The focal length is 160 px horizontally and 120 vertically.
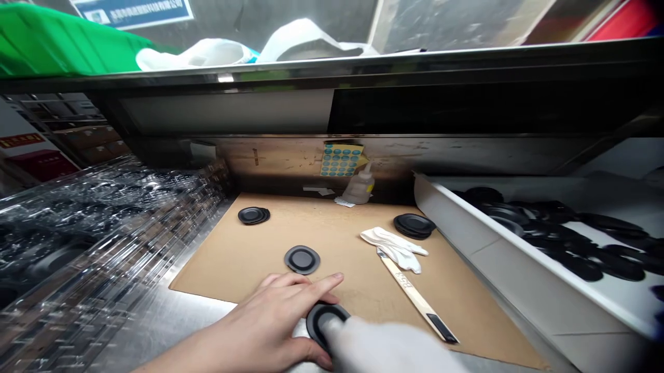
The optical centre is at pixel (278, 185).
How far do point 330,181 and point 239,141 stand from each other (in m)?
0.308

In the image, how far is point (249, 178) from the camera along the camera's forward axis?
0.546 m

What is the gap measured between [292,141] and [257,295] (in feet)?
1.323

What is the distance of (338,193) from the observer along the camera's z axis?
497mm

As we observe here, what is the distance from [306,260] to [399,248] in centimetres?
17.6

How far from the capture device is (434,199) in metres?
0.363

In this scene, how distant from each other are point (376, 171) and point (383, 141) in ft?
0.362

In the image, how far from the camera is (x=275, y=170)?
1.654 feet

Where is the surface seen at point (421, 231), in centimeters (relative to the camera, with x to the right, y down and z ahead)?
(29.5, 12.6, 33.7)

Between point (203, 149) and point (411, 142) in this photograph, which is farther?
point (203, 149)

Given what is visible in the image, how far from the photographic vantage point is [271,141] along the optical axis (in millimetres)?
426

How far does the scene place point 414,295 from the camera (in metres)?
0.245

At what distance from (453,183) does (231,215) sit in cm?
60.3

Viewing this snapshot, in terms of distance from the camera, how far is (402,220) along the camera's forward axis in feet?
1.191

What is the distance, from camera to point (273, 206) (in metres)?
0.454

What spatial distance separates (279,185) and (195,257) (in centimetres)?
33.7

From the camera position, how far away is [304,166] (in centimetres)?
46.9

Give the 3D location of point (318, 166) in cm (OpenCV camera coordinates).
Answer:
(11.2, -6.9, 45.9)

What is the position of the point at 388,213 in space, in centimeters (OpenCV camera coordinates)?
(28.1, 9.5, 41.7)
